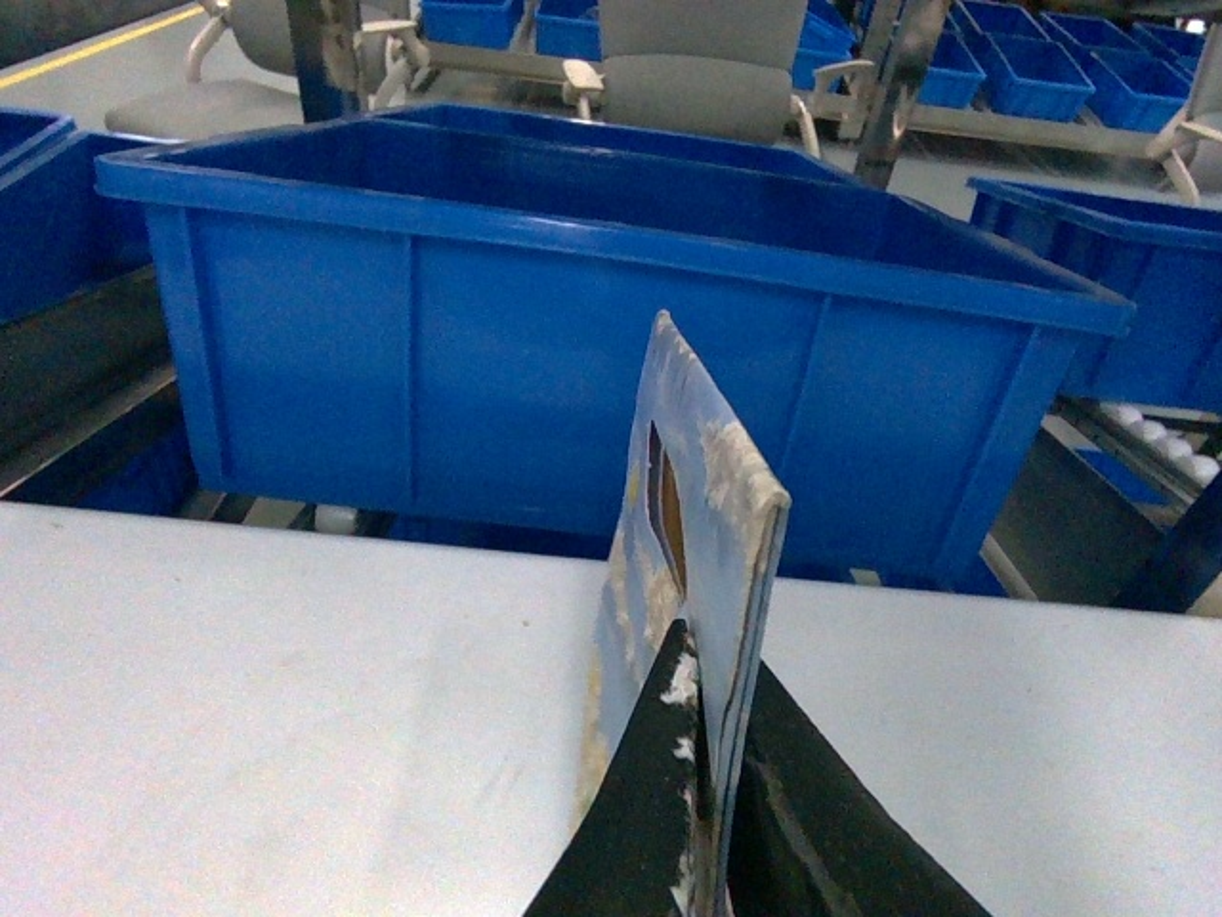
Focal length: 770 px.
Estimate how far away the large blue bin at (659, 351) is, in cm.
37.4
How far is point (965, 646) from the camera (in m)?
0.337
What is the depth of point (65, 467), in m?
0.460
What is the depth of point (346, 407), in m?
0.385
